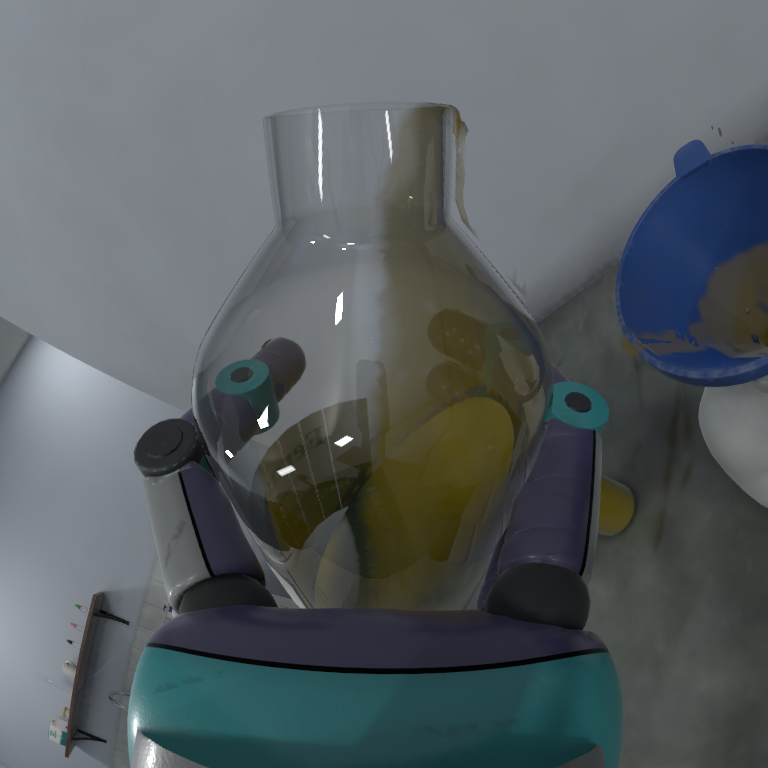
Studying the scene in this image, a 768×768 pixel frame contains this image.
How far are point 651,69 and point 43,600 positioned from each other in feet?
9.237

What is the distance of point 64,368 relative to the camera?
74.26 inches

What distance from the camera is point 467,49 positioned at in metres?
0.191

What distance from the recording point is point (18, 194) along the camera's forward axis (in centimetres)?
32.9

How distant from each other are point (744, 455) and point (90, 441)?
8.542 feet

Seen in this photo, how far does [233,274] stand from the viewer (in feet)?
1.419

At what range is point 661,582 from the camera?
0.160 m

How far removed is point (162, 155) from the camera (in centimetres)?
29.5

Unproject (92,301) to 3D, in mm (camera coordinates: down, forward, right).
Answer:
(-147, 531, -519)

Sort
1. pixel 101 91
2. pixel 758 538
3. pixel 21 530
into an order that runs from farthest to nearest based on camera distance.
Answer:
pixel 21 530, pixel 101 91, pixel 758 538

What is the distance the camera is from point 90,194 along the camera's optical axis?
337 mm

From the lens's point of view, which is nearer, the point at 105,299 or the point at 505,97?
the point at 505,97

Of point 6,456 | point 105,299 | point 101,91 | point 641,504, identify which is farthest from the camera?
point 6,456

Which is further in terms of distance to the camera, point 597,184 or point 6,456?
point 6,456

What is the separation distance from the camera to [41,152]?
0.276 metres

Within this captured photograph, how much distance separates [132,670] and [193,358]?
2118 millimetres

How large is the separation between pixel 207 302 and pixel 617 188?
505mm

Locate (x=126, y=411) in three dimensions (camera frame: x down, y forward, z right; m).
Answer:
(0.173, 2.019, -1.618)

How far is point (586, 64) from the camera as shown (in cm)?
17.6

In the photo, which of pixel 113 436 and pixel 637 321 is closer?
pixel 637 321

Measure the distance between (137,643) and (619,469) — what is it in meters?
2.437

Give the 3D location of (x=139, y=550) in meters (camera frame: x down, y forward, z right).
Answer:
(0.958, 1.737, -1.406)

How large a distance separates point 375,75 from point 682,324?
273mm
